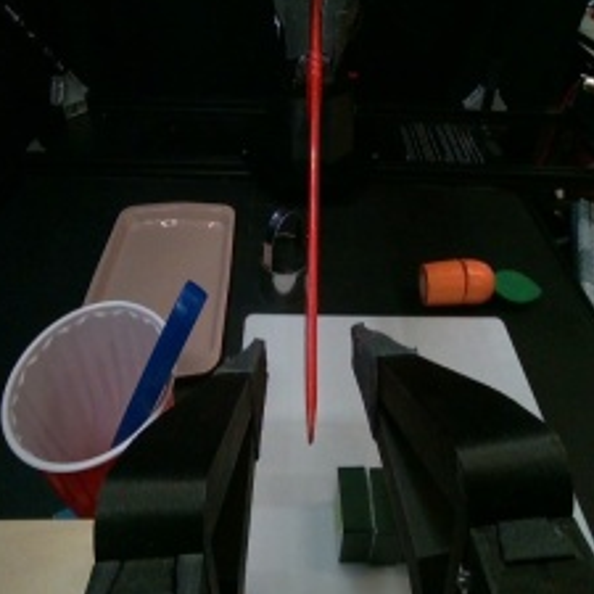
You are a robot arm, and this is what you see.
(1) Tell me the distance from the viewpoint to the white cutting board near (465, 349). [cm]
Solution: About 46.5 centimeters.
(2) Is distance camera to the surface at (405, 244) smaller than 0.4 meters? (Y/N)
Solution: N.
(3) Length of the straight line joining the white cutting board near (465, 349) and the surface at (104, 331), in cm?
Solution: About 37.5 centimeters.
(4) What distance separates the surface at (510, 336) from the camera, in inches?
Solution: About 19.0 inches.
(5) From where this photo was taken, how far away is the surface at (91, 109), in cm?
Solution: About 82.8 centimeters.
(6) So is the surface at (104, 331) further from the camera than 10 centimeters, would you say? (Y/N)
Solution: Y.
